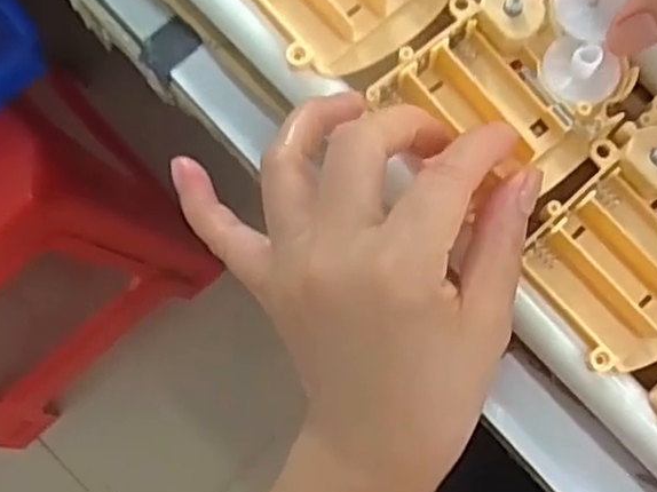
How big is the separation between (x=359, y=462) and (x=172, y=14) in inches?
7.47

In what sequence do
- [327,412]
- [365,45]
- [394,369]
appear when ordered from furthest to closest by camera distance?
[365,45] → [327,412] → [394,369]

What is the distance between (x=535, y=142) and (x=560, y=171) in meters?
0.014

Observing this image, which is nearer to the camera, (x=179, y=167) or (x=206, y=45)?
(x=179, y=167)

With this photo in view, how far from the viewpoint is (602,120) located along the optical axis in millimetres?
282

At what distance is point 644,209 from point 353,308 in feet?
0.404

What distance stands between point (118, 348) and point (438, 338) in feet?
3.010

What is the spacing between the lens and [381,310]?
0.229m

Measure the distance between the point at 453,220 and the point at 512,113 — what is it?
7.2 cm

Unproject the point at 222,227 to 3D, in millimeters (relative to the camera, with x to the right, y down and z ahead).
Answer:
(-36, -6, 275)

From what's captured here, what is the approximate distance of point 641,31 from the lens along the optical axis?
0.265 metres

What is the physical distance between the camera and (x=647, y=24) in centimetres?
26.3

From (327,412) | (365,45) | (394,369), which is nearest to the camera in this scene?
(394,369)

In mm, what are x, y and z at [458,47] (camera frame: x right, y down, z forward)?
(49, -73, 293)

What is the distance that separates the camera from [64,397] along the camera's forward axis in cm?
107.5

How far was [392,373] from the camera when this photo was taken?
23.6 cm

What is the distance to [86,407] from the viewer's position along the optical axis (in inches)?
43.12

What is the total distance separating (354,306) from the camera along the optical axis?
0.235 meters

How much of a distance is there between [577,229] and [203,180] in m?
0.137

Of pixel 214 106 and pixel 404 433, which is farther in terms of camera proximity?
pixel 214 106

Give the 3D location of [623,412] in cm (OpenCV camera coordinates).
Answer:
(10.7, 6.1, 27.7)

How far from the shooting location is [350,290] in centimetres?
23.4

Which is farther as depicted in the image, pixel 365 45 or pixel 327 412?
pixel 365 45
